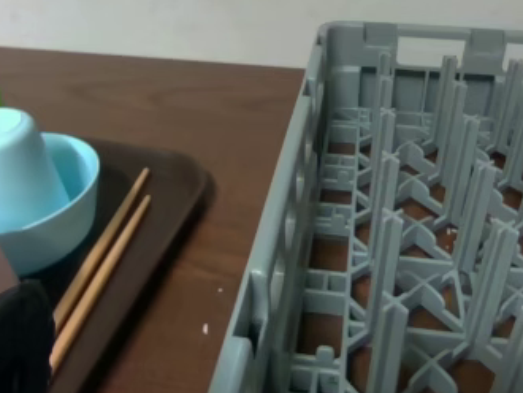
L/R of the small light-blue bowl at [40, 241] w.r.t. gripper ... left
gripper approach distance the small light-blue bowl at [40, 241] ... 17.0 cm
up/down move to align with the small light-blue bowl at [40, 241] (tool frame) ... down by 10.7 cm
